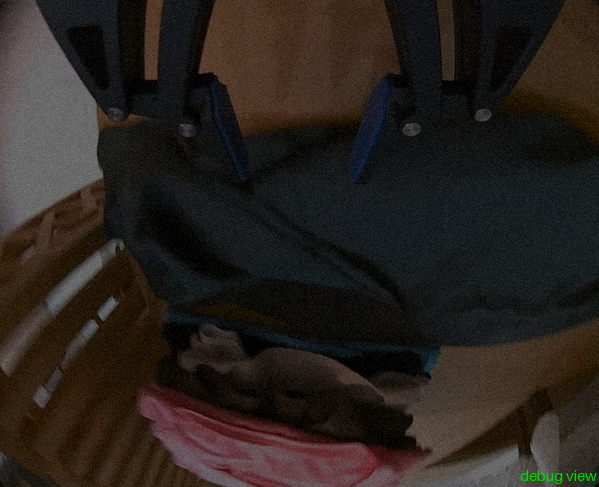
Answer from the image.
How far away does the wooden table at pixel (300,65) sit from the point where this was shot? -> 12.7 cm.
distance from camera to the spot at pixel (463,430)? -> 34.8 cm.
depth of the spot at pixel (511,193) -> 13.1 cm.
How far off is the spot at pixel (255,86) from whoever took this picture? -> 13.7 cm.
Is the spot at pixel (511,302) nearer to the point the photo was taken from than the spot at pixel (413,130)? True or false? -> False.
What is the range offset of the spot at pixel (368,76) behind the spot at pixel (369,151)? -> 3.4 cm.
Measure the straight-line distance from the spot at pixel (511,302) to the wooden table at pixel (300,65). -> 26.9 cm.
